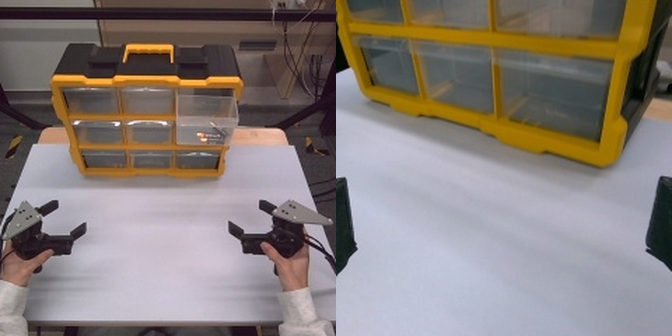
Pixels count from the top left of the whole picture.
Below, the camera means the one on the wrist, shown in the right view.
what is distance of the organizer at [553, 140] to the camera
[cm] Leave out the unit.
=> 31.2
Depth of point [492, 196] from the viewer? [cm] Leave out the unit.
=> 28.6
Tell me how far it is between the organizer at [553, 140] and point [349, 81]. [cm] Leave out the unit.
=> 44.2
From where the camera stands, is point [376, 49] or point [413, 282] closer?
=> point [413, 282]
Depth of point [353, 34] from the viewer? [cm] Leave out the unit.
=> 40.9
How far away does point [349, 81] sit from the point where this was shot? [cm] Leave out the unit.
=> 55.2
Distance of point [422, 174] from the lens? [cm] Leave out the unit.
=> 31.8
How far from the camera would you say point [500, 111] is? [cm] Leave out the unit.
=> 34.7
